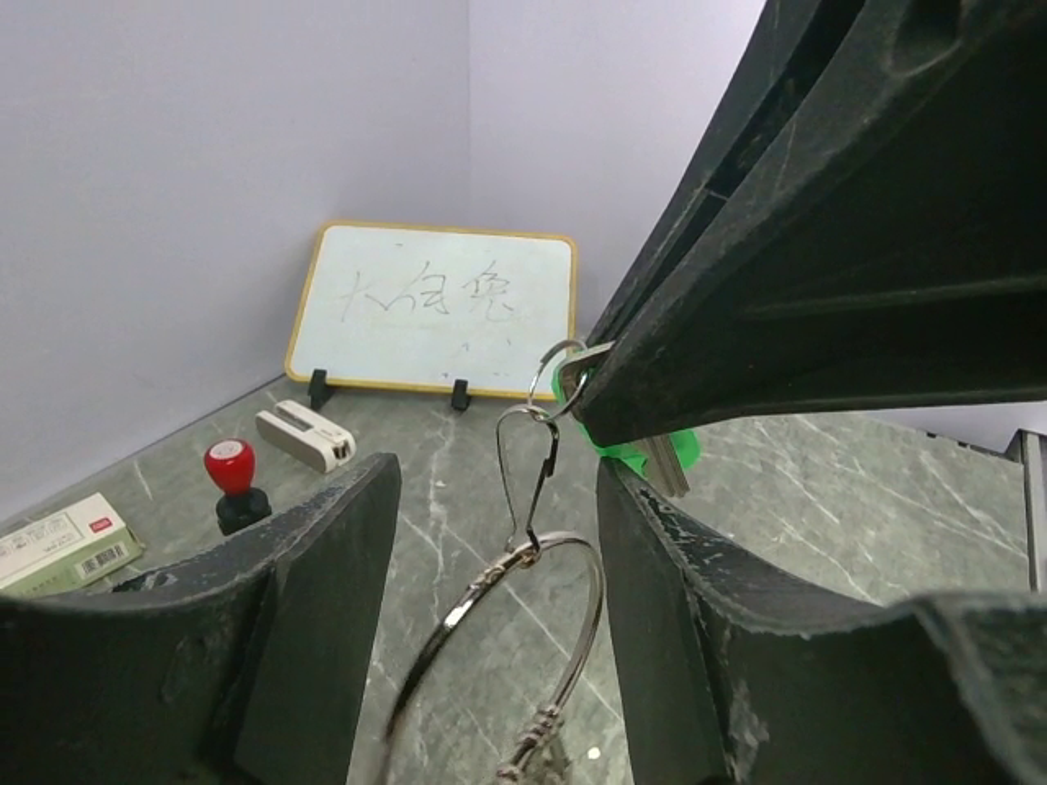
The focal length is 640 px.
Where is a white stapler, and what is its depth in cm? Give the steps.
Pixel: (292, 426)
Opposite edges: (293, 454), (317, 413)
Apparent span = sqrt((317 - 293)^2 + (454 - 413)^2) = 48 px
True span: about 4.4 cm
Depth = focal length * true span / apparent span = 640 * 4.4 / 48 = 58.7 cm
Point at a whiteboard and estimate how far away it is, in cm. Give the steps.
Pixel: (409, 306)
Opposite edges: (301, 300), (573, 319)
Apparent span = sqrt((573 - 301)^2 + (319 - 300)^2) = 273 px
True span: about 29.9 cm
Depth = focal length * true span / apparent span = 640 * 29.9 / 273 = 70.1 cm
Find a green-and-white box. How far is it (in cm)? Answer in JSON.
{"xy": [71, 548], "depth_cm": 44.5}
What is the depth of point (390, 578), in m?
0.478
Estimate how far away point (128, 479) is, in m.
0.564
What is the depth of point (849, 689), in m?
0.042
